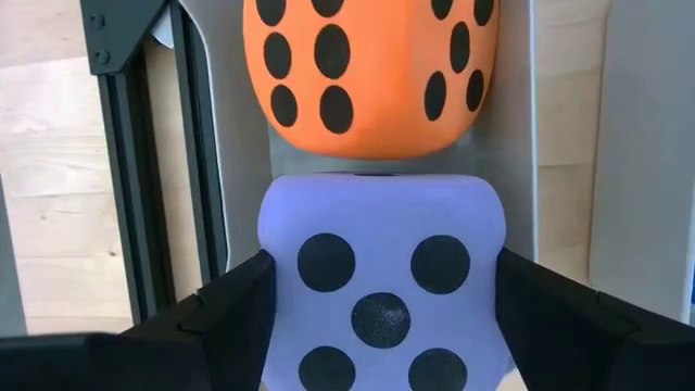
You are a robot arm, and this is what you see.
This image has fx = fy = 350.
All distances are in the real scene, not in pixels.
- I'm wondering how far the spot at [36, 241] is from the spot at [429, 36].
- 0.298 m
- I'm wondering how far the spot at [156, 149] is from the spot at [134, 91].
- 0.036 m
- I'm wondering how far the spot at [588, 191] is from the spot at [161, 318].
- 0.205 m
- how far away is the spot at [588, 191] from the camera in this shot
- 0.187 m
- Camera-wise, the spot at [429, 36] or the spot at [161, 318], which is closer?
- the spot at [161, 318]
- Distance from camera to the spot at [324, 70]: does it exceed 0.2 m?
- no
- What is the distance between the camera and the spot at [134, 91]?
- 0.210 m
